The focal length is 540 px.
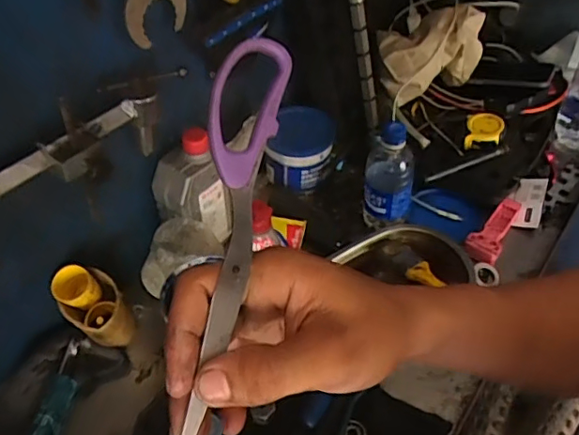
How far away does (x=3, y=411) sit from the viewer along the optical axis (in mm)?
566

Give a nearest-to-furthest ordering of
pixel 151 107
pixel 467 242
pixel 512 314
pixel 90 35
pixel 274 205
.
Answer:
pixel 512 314 < pixel 90 35 < pixel 151 107 < pixel 467 242 < pixel 274 205

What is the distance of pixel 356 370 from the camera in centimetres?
25.2

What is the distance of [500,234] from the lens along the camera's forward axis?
2.371 ft

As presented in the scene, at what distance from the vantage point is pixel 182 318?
9.46 inches

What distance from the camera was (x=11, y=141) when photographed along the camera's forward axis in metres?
0.483

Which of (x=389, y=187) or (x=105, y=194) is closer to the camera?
(x=105, y=194)

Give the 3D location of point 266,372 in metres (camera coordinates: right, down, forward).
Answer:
(-0.010, 0.066, 0.230)

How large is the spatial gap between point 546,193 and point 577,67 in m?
0.247

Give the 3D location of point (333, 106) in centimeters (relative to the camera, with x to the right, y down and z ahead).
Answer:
(7.4, -18.6, 90.5)

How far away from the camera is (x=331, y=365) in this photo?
24.1 cm

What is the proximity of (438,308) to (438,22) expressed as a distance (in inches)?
25.94

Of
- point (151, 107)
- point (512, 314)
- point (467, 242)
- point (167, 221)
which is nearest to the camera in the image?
point (512, 314)

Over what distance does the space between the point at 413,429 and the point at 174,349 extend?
396 millimetres

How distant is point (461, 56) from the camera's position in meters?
0.828

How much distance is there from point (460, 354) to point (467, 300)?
0.035 m

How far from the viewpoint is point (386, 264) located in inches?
27.48

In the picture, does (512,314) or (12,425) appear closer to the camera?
(512,314)

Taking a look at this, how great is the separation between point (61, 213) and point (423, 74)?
542 mm

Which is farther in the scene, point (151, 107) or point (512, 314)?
point (151, 107)

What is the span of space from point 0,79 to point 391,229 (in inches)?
19.19

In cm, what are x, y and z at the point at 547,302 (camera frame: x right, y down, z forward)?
(16.9, 5.5, 34.9)

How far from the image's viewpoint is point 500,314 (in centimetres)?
32.3
